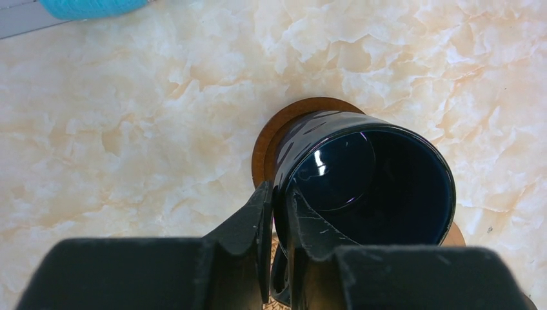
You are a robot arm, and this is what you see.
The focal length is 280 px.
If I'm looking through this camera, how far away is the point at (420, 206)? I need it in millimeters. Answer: approx. 153 mm
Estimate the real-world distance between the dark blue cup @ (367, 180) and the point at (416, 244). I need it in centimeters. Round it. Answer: approx. 6 cm
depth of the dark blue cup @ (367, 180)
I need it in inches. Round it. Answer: approx. 8 in
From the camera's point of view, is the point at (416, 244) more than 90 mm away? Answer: yes
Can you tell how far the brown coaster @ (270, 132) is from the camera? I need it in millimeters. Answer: approx. 216 mm
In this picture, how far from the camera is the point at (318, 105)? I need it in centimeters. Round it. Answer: approx. 22 cm
